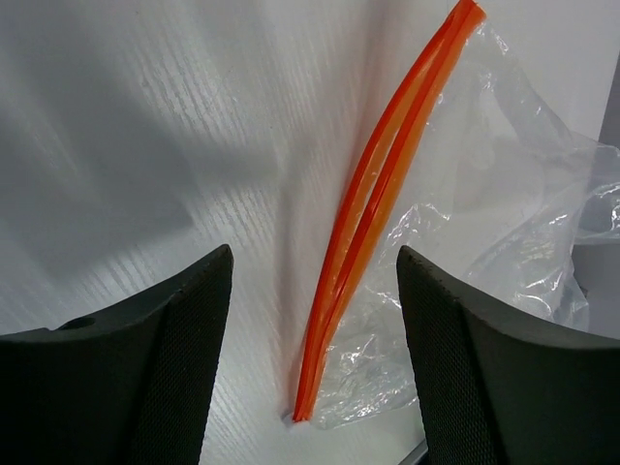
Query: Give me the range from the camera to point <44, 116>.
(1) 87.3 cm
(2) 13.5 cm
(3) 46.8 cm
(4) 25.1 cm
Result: 2
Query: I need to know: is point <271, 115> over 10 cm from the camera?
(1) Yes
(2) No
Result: 1
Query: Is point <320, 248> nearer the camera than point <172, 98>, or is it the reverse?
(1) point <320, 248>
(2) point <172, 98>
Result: 2
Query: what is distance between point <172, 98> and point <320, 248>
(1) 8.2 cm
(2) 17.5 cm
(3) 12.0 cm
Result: 3
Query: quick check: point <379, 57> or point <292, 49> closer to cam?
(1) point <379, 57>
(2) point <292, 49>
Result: 2
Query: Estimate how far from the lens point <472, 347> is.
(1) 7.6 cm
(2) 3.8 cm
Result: 1
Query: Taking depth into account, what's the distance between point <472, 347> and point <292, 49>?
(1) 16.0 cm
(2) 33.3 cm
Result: 1
